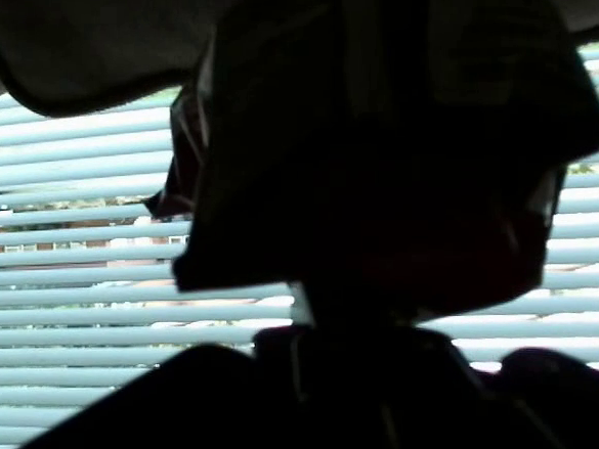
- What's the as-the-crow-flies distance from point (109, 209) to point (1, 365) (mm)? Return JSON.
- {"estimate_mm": 183}
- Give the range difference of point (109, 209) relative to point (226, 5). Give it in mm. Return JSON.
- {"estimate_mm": 364}
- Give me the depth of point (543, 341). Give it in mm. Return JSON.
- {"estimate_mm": 619}
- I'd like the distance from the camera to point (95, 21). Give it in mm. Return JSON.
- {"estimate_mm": 310}
